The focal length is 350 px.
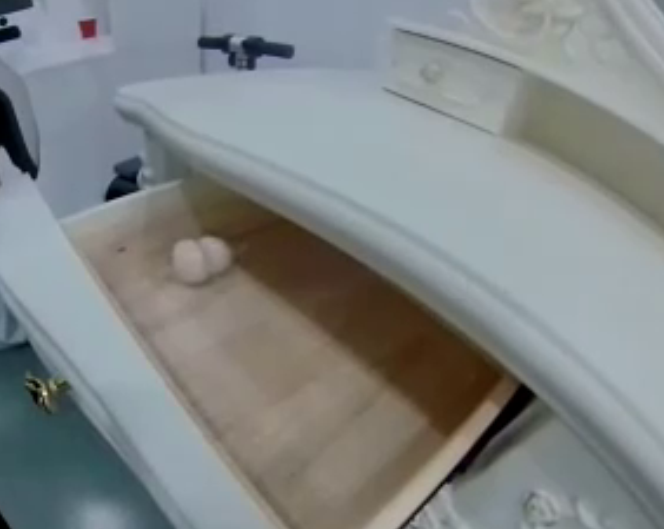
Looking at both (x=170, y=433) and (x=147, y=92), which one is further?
(x=147, y=92)

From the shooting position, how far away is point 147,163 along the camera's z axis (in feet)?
1.316

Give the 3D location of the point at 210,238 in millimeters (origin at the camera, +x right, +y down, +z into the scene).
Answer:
(-112, -28, 329)

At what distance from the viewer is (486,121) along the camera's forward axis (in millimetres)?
404

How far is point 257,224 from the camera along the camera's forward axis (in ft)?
1.299

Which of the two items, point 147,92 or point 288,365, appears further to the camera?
point 147,92

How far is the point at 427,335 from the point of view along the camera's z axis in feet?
1.043

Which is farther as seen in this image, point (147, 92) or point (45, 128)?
point (45, 128)

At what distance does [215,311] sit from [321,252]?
137 millimetres

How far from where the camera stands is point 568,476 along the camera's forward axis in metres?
0.150

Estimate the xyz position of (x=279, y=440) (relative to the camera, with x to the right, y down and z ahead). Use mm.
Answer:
(-34, 115, 212)

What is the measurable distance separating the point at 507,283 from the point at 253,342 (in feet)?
0.637

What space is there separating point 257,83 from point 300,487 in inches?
16.57

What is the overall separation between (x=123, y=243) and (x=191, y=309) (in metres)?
0.087

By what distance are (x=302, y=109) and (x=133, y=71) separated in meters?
0.753

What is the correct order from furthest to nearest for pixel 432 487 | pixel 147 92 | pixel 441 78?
pixel 441 78 > pixel 147 92 > pixel 432 487

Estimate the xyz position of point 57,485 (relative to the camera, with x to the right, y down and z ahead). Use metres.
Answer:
(-0.707, 0.528, 0.622)

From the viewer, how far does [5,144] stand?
0.775ft

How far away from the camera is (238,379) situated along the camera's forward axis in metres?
0.246

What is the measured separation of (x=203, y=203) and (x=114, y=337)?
0.231m

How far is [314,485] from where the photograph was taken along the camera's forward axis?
191 millimetres

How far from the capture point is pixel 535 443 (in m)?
0.167

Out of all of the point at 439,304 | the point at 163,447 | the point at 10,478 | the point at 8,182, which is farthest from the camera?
the point at 10,478
